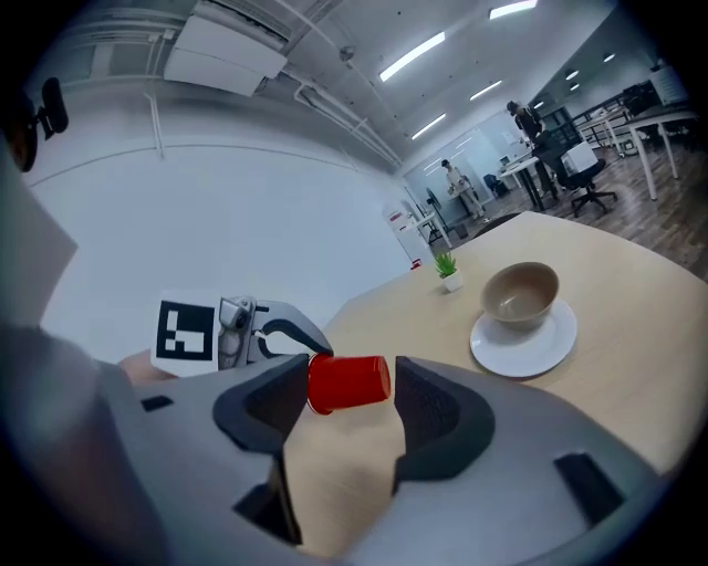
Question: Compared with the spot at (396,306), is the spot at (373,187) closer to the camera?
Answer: nope

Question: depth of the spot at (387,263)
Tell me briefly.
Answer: Estimated at 1.81 m.

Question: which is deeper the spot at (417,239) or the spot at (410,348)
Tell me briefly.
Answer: The spot at (417,239) is the farther one.

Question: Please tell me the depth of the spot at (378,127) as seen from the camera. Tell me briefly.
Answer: 3.61 m from the camera.

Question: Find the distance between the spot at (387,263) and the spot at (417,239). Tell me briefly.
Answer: It's about 0.93 m.

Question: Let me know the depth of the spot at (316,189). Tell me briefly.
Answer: Close to 1.45 m.

